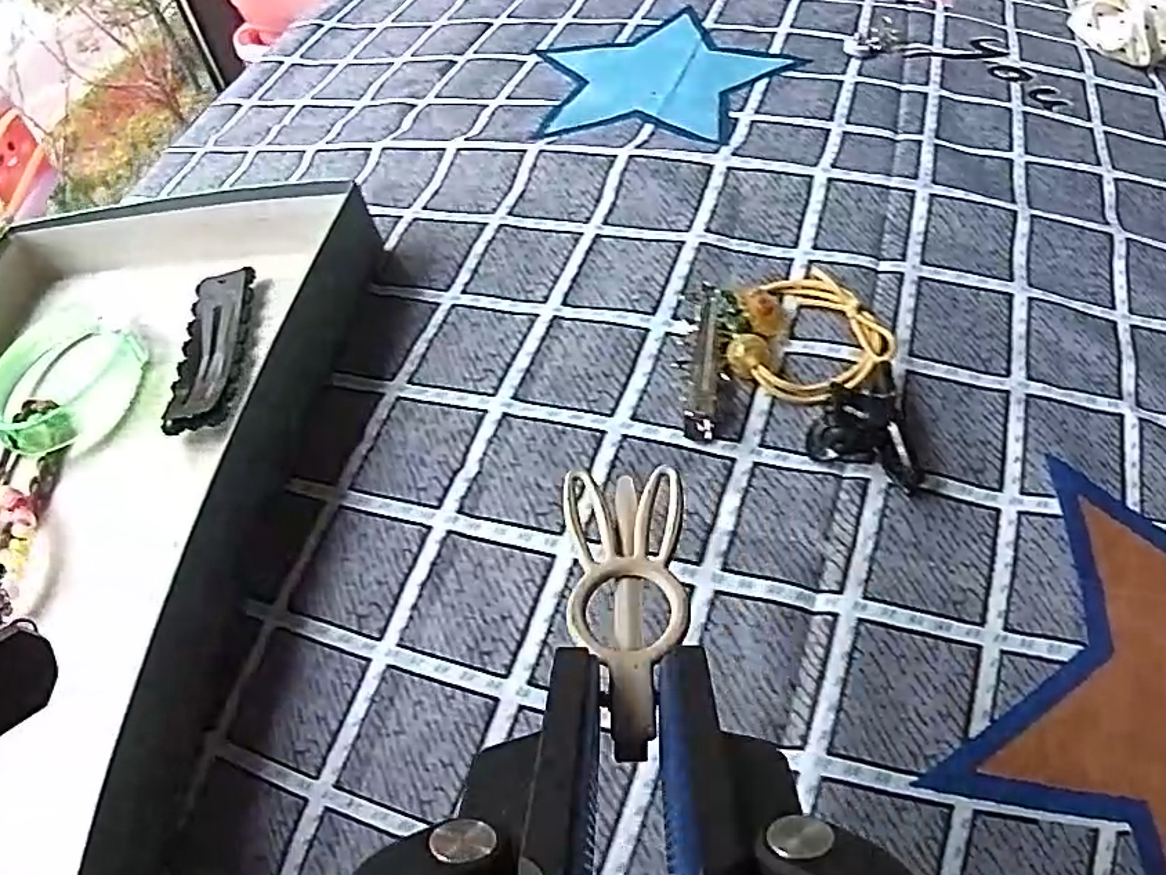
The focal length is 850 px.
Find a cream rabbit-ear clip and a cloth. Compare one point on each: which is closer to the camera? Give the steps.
Cream rabbit-ear clip: pixel (627, 578), depth ~ 13.6 cm
Cloth: pixel (922, 626), depth ~ 20.7 cm
Compare the depths: 13.6 < 20.7
Closer: cream rabbit-ear clip
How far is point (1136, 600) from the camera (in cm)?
20.0
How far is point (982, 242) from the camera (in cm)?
28.1
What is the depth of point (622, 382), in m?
0.265
